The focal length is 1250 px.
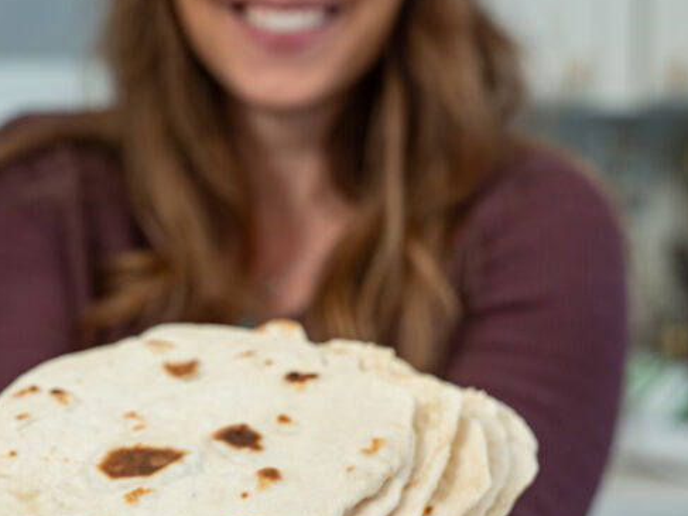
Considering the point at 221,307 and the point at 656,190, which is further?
the point at 656,190

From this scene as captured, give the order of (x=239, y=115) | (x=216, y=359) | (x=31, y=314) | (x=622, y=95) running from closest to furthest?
(x=216, y=359)
(x=31, y=314)
(x=239, y=115)
(x=622, y=95)

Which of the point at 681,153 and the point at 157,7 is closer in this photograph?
the point at 157,7

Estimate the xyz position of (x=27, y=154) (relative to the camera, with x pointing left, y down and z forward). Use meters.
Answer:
(0.31, -0.10, 1.20)

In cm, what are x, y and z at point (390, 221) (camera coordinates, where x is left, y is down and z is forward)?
(-4, -3, 118)

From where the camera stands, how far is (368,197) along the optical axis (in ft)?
4.02

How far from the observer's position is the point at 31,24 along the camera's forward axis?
2.21m

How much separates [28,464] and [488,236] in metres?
0.56

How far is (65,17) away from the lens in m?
2.22

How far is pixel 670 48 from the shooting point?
7.97ft

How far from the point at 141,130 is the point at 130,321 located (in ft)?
0.65

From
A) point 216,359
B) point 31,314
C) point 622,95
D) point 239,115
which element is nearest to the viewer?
point 216,359

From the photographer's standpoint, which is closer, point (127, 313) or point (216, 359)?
point (216, 359)

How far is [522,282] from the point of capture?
1109mm

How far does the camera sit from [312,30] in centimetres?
111

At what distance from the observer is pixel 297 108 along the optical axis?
1.14 m

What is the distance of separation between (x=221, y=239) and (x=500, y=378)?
1.09 feet

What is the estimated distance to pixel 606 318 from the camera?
3.59 feet

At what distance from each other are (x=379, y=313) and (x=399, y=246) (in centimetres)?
6

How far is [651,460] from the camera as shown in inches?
88.6

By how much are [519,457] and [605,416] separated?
1.03 ft

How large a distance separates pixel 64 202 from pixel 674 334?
1752 millimetres

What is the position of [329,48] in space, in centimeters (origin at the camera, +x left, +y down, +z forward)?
(1, -18, 113)
